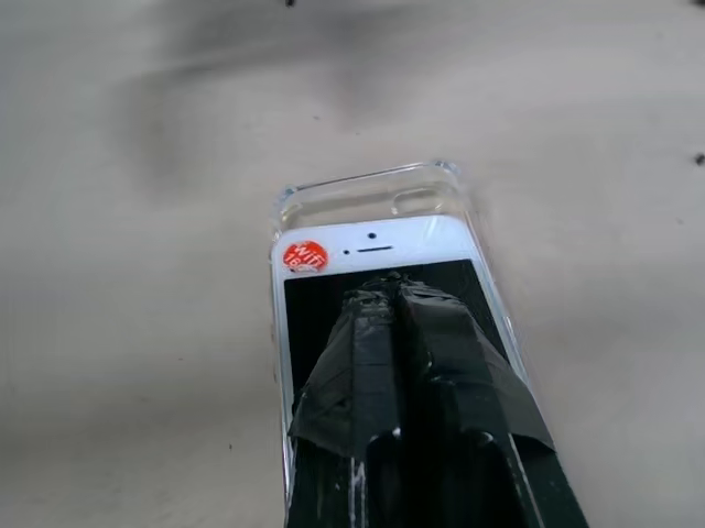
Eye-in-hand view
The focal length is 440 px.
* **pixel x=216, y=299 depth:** 119 mm
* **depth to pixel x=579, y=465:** 90 mm
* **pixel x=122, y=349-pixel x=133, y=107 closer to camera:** Pixel x=122, y=349
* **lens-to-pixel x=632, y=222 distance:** 120 mm
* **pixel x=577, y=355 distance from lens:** 104 mm
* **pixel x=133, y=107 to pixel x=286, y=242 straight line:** 89 mm
